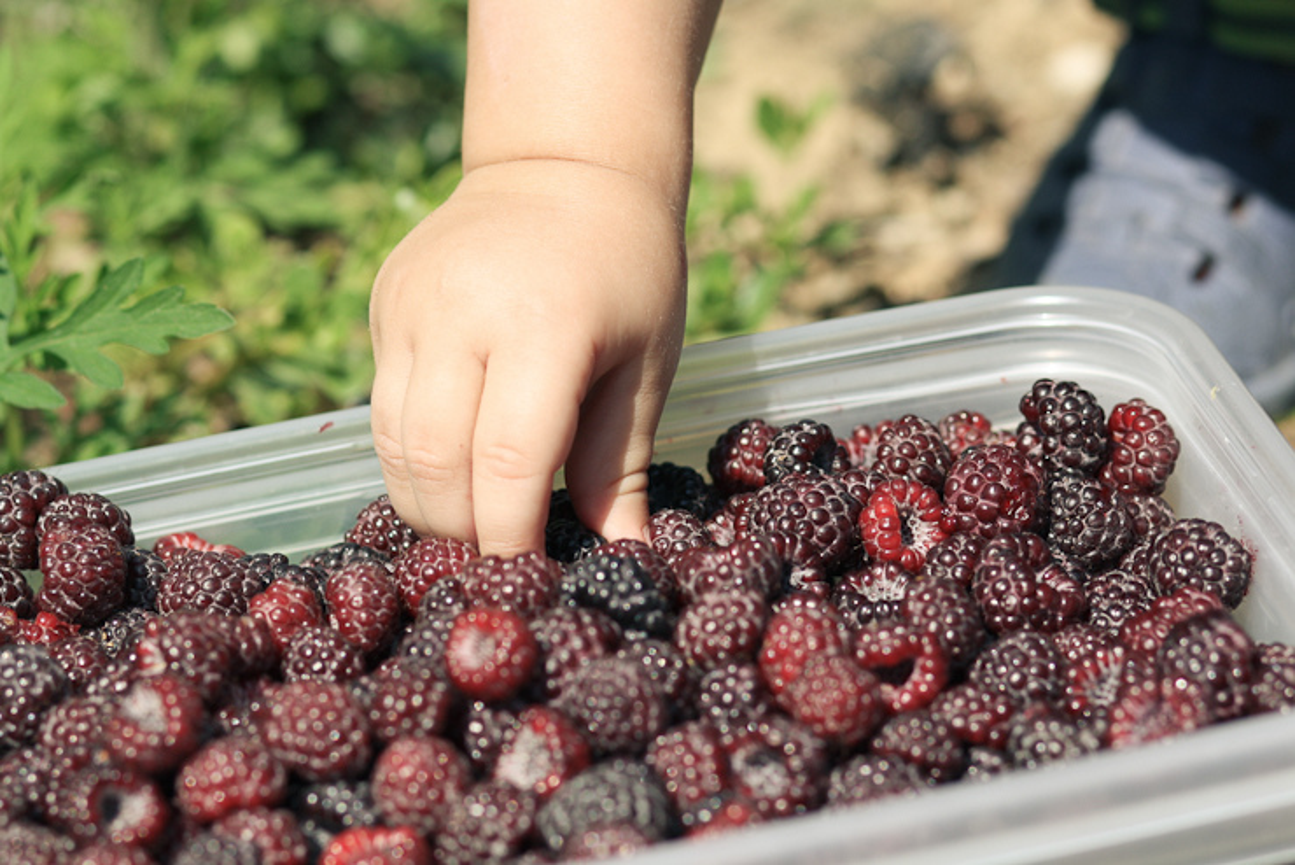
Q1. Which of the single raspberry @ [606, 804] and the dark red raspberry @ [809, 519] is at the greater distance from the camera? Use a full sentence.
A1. Ranking the single raspberry @ [606, 804] and the dark red raspberry @ [809, 519] by depth, the farther comes out as the dark red raspberry.

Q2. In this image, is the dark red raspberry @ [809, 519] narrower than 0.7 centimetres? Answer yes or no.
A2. No.

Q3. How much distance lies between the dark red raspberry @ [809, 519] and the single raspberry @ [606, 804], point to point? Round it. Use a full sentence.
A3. The 3D distance between the dark red raspberry @ [809, 519] and the single raspberry @ [606, 804] comes to 6 centimetres.

